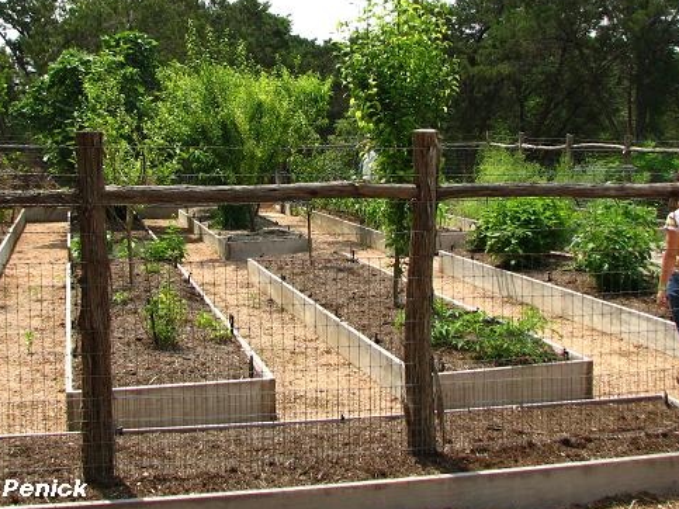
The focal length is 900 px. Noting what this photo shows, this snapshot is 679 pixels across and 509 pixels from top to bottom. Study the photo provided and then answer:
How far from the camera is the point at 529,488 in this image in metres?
5.28

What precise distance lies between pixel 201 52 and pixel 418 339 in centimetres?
1731

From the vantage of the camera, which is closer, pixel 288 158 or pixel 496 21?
pixel 288 158

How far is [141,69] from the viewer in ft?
70.8

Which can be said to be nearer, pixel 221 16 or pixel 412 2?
pixel 412 2

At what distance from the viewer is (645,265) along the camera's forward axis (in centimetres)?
1061

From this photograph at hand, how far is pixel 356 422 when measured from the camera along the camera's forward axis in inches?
240

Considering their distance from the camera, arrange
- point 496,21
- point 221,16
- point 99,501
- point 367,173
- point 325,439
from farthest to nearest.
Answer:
point 221,16 > point 496,21 > point 367,173 > point 325,439 > point 99,501

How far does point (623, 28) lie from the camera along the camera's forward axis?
3273cm

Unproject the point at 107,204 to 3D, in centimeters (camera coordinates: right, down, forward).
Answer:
(-133, -29, 515)

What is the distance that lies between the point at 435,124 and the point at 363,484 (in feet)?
20.0

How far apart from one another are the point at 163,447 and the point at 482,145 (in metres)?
17.5

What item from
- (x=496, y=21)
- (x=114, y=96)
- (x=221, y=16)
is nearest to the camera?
(x=114, y=96)

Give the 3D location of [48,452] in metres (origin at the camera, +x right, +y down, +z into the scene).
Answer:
(-1.77, 1.20, 5.43)

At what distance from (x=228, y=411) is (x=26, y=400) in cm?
182

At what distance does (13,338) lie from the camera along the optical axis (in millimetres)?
9568

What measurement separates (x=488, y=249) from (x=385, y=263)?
1852mm

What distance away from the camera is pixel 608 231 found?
10746 mm

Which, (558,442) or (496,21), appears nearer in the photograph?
(558,442)

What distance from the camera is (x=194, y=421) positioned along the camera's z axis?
681cm

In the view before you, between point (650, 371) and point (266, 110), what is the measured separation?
10.7 metres

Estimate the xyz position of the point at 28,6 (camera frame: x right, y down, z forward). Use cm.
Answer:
(-1394, -1114, 4011)

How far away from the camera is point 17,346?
9.17 metres
